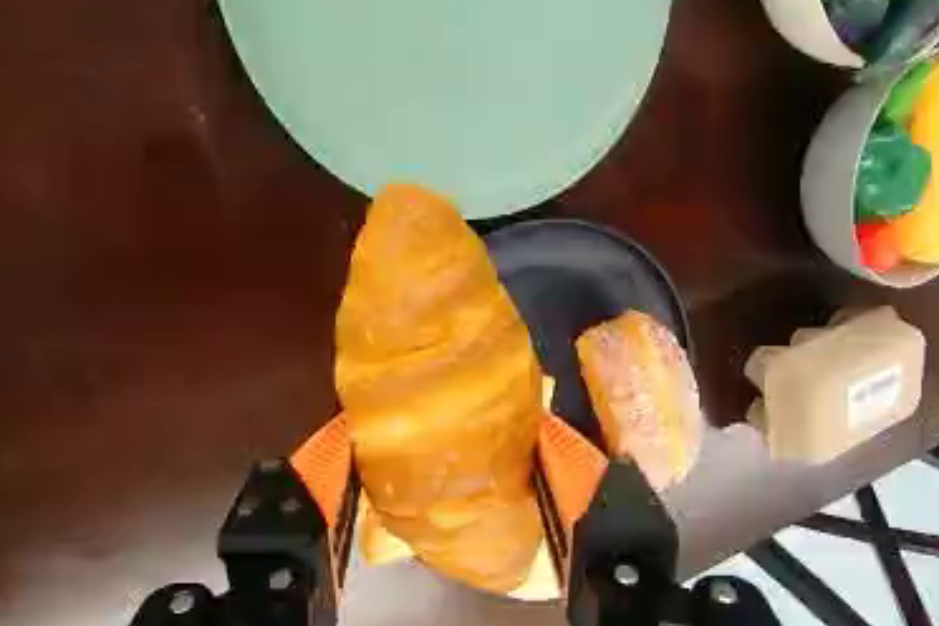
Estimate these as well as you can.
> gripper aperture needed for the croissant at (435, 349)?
About 58 millimeters.
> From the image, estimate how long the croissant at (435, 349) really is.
About 110 millimeters.
